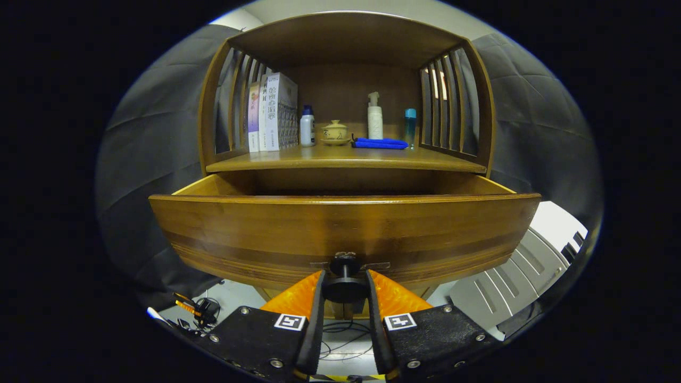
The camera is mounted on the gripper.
What depth does the camera see the pump bottle at (375, 117) at? No need to be exact. Write numbers in words. Four hundred forty-eight millimetres.
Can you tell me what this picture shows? A gripper with orange and black fingers is at the knob of a partly open wooden drawer, below a shelf holding books, bottles, a lidded pot and a blue cloth.
The small white bottle at (307, 126) is how far from the pump bottle at (375, 117)? No need to be exact. Write numbers in words. One hundred ninety-seven millimetres.
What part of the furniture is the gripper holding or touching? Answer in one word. Knob
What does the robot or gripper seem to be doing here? Opening or closing a drawer
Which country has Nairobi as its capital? Kenya
For the lidded cup at (335, 132) and the countertop at (346, 158), which is farther from the camera? The lidded cup.
